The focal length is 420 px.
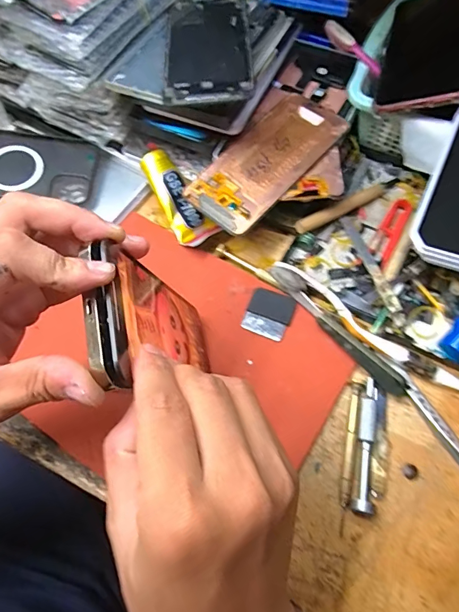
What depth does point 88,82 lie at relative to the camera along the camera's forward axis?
0.36 m

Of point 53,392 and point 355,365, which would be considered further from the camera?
point 355,365

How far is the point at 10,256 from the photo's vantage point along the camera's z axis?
0.560ft

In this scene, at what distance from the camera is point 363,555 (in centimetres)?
28.7

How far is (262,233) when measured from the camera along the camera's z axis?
0.40m

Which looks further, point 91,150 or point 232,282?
point 91,150

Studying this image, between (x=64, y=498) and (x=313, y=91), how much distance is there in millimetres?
509

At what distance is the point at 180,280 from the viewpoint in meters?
0.37

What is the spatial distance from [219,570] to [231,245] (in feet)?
0.96

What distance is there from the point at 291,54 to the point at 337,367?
12.85 inches

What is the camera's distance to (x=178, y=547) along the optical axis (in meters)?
0.14

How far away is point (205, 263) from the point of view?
38.7 cm

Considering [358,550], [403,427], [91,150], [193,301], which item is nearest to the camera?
[358,550]

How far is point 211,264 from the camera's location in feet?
1.27

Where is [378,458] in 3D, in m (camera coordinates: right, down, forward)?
(0.111, 0.114, 0.310)

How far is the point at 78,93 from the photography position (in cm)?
37.3

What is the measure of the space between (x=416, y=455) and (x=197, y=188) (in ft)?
0.92

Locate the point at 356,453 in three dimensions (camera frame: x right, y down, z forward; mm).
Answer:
(95, 110, 310)

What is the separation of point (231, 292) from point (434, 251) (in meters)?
0.17

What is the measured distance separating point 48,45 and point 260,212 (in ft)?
0.74

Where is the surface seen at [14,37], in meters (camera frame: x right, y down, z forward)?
(-0.193, -0.242, 0.374)

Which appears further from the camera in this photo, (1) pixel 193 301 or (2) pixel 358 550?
(1) pixel 193 301

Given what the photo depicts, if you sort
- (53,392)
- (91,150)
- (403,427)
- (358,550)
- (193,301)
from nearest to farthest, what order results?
(53,392)
(358,550)
(403,427)
(193,301)
(91,150)
